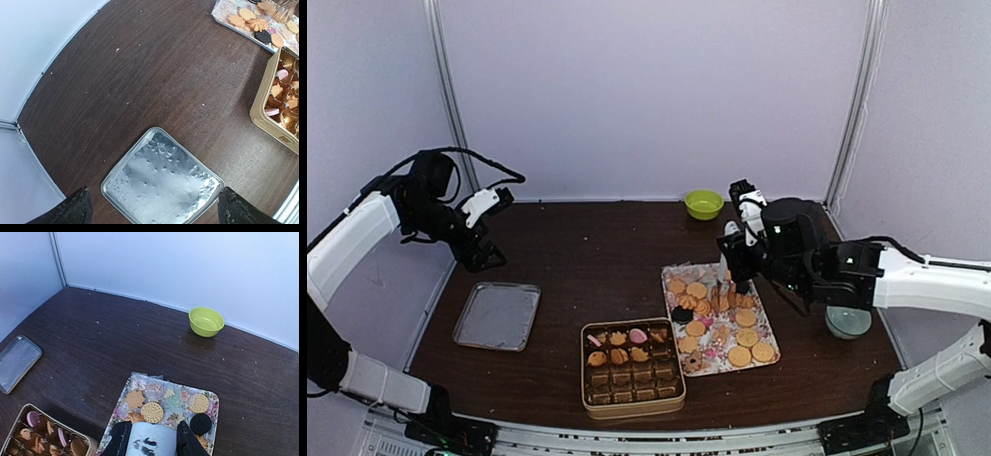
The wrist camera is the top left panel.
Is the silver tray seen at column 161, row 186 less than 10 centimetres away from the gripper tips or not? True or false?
false
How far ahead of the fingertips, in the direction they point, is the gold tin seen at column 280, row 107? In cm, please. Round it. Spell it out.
fifteen centimetres
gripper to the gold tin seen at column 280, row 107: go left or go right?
right
